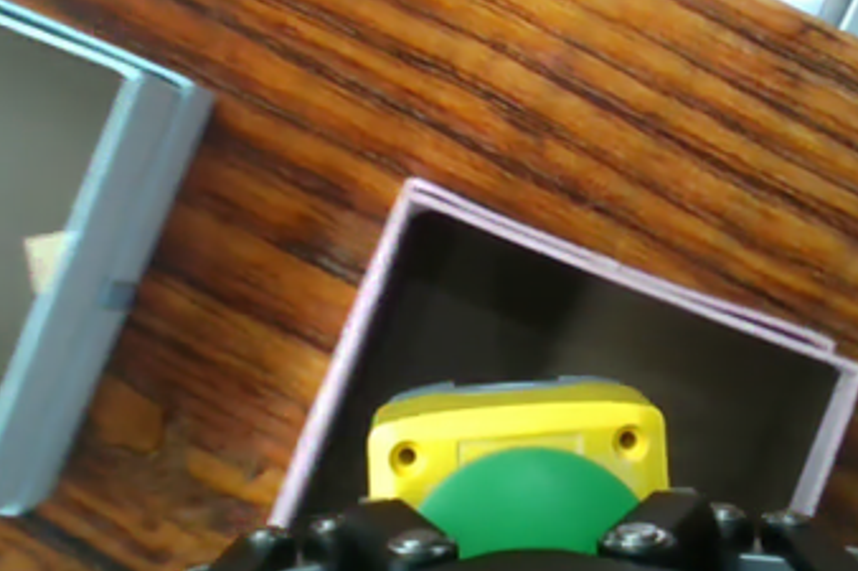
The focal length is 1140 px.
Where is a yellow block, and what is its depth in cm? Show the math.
Location: (595, 420)
Edges: (370, 448), (664, 438)
Span in the image = sqrt((664 - 370)^2 + (448 - 438)^2) = 294 px
True span ≈ 4.6 cm
Depth = focal length * true span / span in the image = 1140 * 4.6 / 294 = 17.8 cm
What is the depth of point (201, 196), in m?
0.401
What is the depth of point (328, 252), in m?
0.402
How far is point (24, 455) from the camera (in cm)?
35.3
